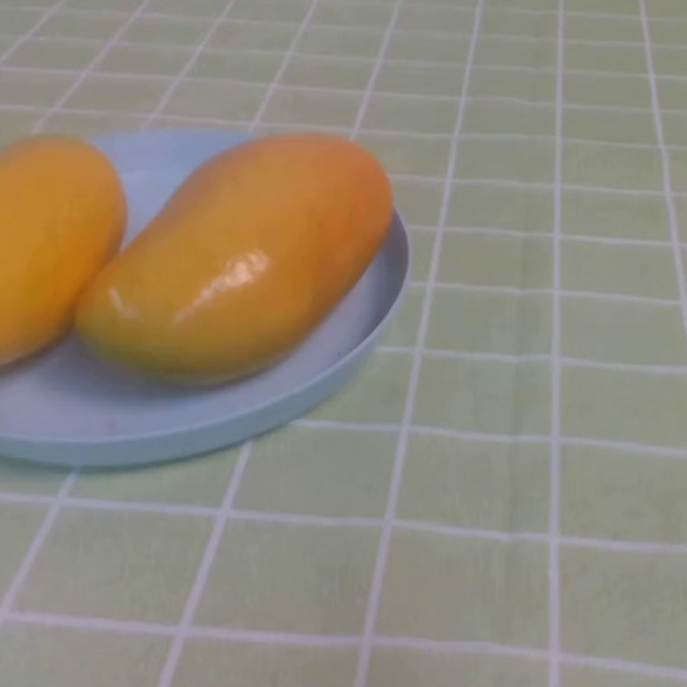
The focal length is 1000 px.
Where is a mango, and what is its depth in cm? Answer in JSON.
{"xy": [271, 230], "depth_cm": 30.7}
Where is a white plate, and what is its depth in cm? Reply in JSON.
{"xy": [60, 408], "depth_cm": 31.0}
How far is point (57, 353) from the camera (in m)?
0.329
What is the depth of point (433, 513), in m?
0.287
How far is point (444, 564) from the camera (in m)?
0.273
